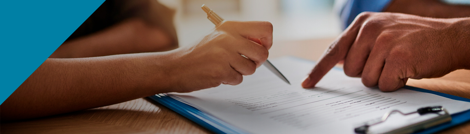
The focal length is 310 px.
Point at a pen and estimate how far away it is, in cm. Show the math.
Position in the image: (219, 20)
Opposite edges: (201, 7), (290, 84)
Size in the image = √((290 − 201)² + (84 − 7)²) = 118 px
Actual size ≈ 13.0 cm
Depth = focal length × actual size ÷ size in the image = 310 × 13.0 ÷ 118 = 34.2 cm
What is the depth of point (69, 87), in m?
0.286
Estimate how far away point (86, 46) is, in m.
0.491
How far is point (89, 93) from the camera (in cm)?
29.5
